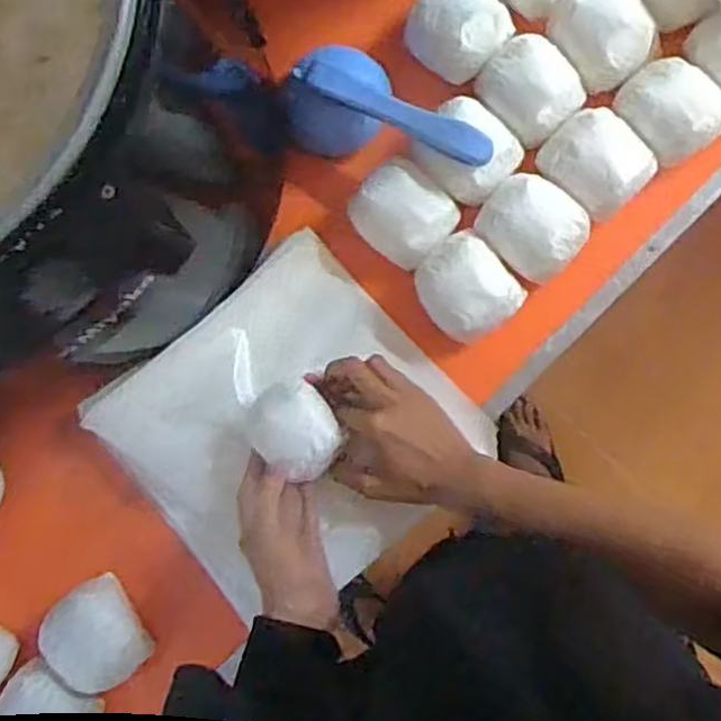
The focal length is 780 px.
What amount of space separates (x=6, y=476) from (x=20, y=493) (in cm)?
2.0

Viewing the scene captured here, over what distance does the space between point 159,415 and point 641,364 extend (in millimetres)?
1045

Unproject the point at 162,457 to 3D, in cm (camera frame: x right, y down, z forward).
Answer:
(-17.5, 8.5, 69.3)

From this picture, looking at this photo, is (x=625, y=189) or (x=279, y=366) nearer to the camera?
(x=625, y=189)

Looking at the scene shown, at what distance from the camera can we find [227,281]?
2.188 ft

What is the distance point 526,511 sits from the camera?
0.583 meters

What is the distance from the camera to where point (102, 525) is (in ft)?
2.302

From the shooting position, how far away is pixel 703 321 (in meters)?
1.446

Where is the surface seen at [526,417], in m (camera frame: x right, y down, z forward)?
(0.297, 0.102, 1.390)

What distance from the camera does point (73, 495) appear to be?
2.293ft

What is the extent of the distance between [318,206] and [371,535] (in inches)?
11.48

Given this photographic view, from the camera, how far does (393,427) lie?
60.7 cm

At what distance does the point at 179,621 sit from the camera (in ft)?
2.297

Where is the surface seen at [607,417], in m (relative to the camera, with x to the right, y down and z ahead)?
(0.470, 0.109, 1.478)

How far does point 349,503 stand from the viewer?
0.661 metres

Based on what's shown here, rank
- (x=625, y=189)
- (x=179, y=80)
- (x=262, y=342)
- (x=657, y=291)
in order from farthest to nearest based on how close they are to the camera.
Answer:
1. (x=657, y=291)
2. (x=262, y=342)
3. (x=625, y=189)
4. (x=179, y=80)

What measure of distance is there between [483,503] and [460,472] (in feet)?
0.092

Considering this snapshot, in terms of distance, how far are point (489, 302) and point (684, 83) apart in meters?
0.234

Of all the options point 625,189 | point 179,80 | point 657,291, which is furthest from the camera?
point 657,291

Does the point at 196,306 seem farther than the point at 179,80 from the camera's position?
Yes

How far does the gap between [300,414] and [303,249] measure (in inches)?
5.55

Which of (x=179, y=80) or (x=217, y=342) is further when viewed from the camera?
(x=217, y=342)

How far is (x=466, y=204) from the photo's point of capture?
2.136 ft
